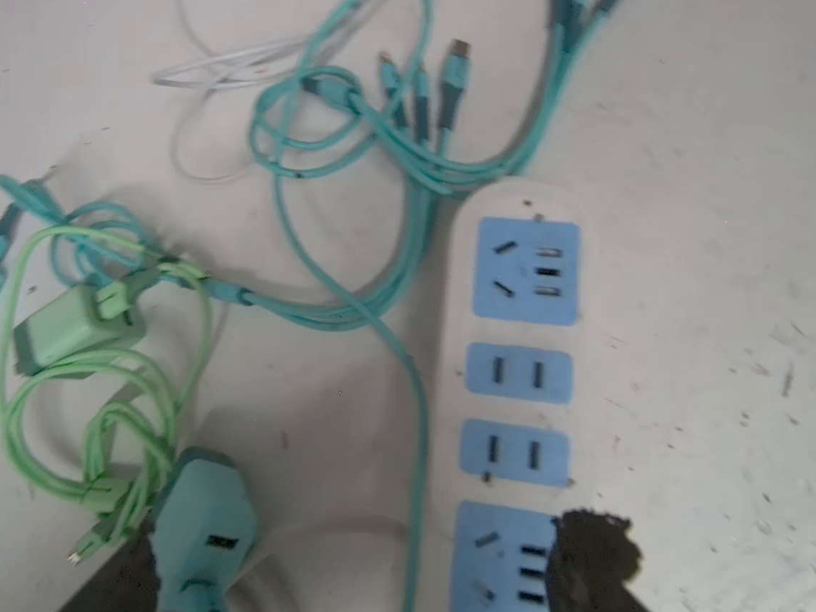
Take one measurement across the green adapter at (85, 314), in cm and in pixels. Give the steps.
Physical span: about 3.1 cm
Edge pixels: (77, 284), (95, 348)
Apparent span = sqrt((95 - 77)^2 + (348 - 284)^2) = 66 px
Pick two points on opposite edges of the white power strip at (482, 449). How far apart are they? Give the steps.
Physical span: about 4.5 cm
Edge pixels: (431, 446), (574, 456)
Apparent span = sqrt((574 - 431)^2 + (456 - 446)^2) = 143 px
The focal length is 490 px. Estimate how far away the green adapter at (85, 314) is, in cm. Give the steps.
Distance = focal length * physical span / apparent span = 490 * 3.1 / 66 = 23.0 cm
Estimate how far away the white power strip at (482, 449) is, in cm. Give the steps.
Distance = focal length * physical span / apparent span = 490 * 4.5 / 143 = 15.4 cm
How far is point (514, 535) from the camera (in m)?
0.15
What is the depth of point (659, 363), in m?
0.18
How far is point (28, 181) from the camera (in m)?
0.29
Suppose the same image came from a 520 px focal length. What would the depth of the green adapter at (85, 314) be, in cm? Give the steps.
Distance = focal length * physical span / apparent span = 520 * 3.1 / 66 = 24.4 cm
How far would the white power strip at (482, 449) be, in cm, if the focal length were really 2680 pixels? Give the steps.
Distance = focal length * physical span / apparent span = 2680 * 4.5 / 143 = 84.3 cm
